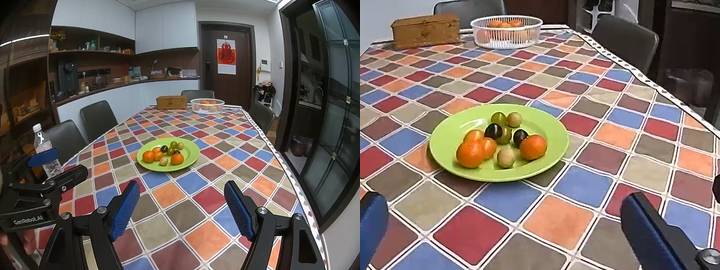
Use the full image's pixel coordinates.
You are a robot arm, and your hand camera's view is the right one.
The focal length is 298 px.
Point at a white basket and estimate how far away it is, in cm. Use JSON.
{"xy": [506, 32], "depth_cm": 93.1}
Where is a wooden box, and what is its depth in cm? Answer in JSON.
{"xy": [425, 31], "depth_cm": 103.0}
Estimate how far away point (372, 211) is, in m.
0.099
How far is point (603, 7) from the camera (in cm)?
214.3
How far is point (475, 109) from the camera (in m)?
0.552
